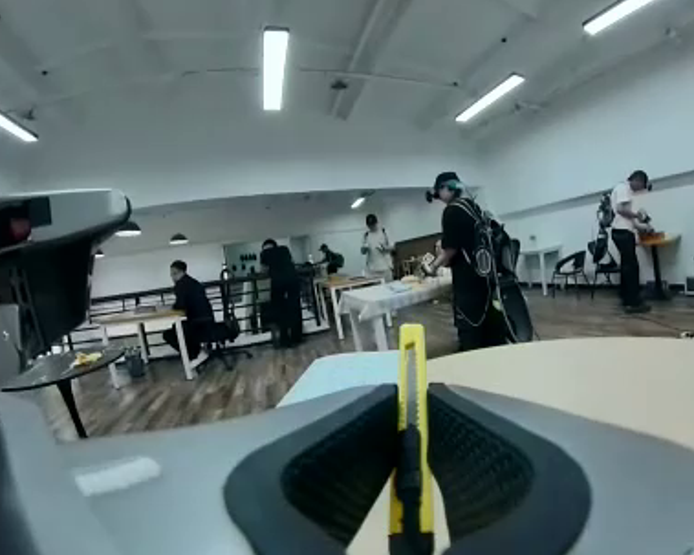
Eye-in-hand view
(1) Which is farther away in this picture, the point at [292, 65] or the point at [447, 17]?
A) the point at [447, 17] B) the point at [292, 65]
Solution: B
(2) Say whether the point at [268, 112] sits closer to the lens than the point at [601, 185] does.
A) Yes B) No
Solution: B
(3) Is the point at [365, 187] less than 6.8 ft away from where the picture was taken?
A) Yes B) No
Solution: B
